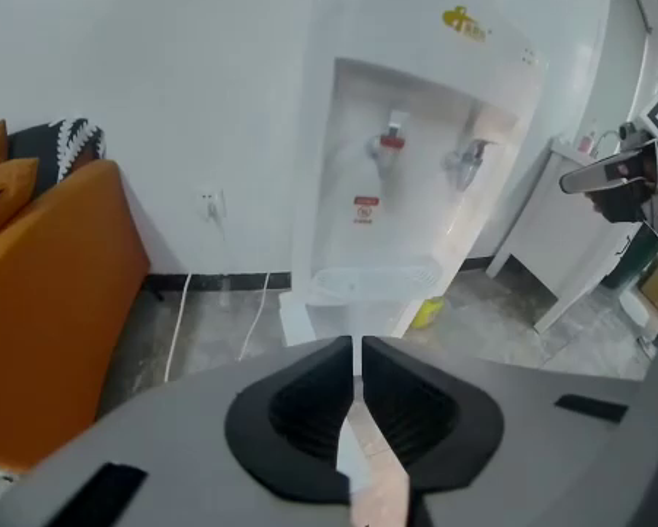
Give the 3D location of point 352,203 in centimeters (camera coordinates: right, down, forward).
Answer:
(3.1, -8.2, 29.1)

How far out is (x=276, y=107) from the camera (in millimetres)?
447

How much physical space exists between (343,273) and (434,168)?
0.713 ft

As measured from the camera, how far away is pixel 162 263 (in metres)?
0.721

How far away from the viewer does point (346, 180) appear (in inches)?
10.52

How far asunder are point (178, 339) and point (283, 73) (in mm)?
849

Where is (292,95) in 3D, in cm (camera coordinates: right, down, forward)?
(-9.8, -39.2, 43.2)

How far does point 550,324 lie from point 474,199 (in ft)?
3.470

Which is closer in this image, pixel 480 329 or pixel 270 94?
pixel 270 94

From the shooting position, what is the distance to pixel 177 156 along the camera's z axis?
19.14 inches

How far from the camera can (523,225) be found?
0.860m

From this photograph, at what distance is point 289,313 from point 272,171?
1.273ft

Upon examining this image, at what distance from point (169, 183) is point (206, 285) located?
16.35 inches

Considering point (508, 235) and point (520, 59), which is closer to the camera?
point (520, 59)

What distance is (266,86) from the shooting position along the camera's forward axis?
1.347 ft

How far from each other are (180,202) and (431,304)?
2.830 ft

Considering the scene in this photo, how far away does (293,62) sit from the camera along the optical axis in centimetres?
37.9

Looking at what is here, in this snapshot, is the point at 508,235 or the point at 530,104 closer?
the point at 530,104

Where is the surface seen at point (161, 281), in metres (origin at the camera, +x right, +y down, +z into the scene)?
(-0.650, 0.085, 0.772)

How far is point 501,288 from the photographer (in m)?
1.033

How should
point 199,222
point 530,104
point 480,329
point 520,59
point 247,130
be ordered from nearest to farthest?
point 520,59 → point 530,104 → point 247,130 → point 199,222 → point 480,329

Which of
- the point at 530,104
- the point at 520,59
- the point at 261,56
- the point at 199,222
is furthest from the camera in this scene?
the point at 199,222

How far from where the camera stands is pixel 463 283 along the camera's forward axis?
3.393 feet
